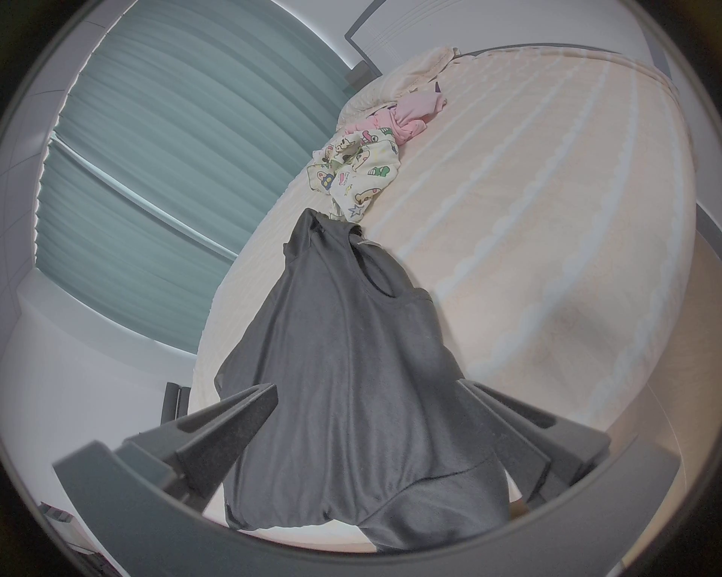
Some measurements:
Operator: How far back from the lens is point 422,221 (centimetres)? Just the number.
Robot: 23.3
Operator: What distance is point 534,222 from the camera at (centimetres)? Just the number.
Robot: 13.7
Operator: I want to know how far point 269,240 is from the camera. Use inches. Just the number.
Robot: 29.0
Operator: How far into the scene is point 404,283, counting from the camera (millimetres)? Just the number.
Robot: 196
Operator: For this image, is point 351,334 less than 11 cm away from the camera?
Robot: No.
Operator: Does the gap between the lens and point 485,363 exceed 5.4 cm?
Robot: Yes.
